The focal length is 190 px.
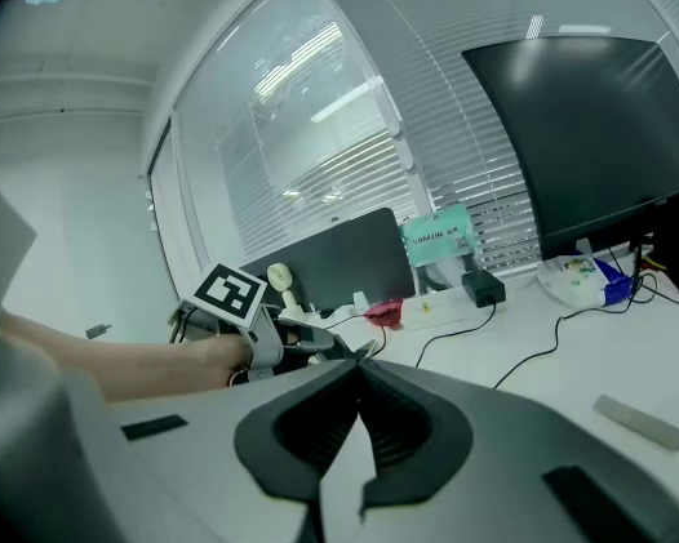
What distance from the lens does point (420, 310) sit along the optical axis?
1.138 ft

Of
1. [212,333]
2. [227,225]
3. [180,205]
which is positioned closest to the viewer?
[212,333]

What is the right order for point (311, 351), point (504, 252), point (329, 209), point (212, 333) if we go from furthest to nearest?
point (329, 209), point (504, 252), point (311, 351), point (212, 333)

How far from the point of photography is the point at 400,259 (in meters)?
0.46

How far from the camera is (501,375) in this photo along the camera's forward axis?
0.543 ft

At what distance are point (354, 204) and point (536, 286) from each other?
0.49 metres

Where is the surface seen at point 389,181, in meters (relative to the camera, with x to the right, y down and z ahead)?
(0.129, -0.239, 0.474)

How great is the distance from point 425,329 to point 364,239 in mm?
262

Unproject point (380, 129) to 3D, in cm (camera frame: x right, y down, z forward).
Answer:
(10.4, -38.4, 44.8)

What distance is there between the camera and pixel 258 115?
650 mm

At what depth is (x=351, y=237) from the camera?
502 millimetres

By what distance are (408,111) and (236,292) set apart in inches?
21.56

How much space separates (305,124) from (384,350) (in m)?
0.70

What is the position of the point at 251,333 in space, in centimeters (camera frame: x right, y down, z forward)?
(-7.9, 5.5, 16.4)

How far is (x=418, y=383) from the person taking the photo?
73 millimetres

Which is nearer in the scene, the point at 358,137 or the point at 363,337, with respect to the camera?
the point at 363,337

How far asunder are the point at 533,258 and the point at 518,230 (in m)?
0.08

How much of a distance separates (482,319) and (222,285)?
376 mm

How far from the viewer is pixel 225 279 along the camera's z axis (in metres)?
0.18

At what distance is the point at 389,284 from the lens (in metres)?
0.49

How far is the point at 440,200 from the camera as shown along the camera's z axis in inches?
16.35

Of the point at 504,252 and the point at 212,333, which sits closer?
the point at 212,333

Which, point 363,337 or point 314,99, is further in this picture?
point 314,99
